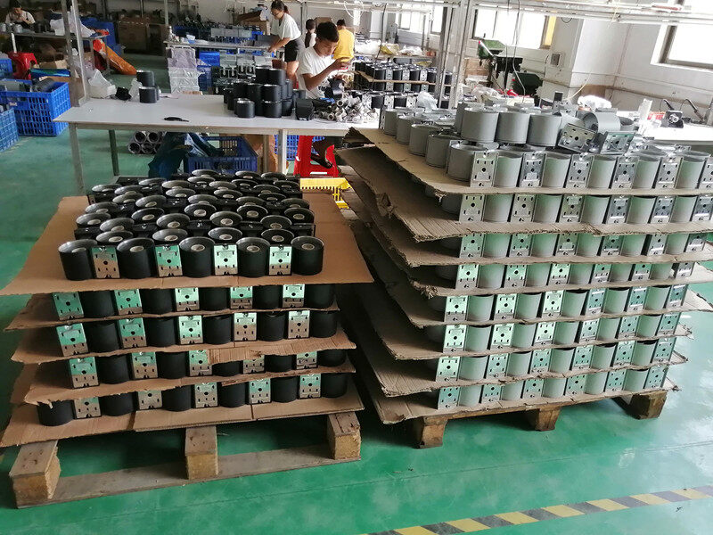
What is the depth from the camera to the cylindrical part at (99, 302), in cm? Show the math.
Edges: (81, 304), (114, 304)
Physical size across the view ~ 11.5 cm
Apparent size = 114 - 81 = 33 px
Focal length ~ 540 px
Depth = focal length * physical size / apparent size = 540 * 11.5 / 33 = 188.2 cm
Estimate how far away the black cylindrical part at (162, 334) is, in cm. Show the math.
Edges: (146, 332), (176, 332)
Physical size across the view ~ 10.9 cm
Apparent size = 176 - 146 = 30 px
Depth = focal length * physical size / apparent size = 540 * 10.9 / 30 = 196.2 cm
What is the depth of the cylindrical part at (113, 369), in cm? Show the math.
Edges: (97, 369), (130, 369)
Physical size across the view ~ 11.7 cm
Apparent size = 130 - 97 = 33 px
Depth = focal length * physical size / apparent size = 540 * 11.7 / 33 = 191.5 cm
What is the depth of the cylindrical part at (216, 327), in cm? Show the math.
Edges: (218, 315), (217, 344)
Physical size across the view ~ 10.7 cm
Apparent size = sqrt((218 - 217)**2 + (344 - 315)**2) = 29 px
Depth = focal length * physical size / apparent size = 540 * 10.7 / 29 = 199.2 cm
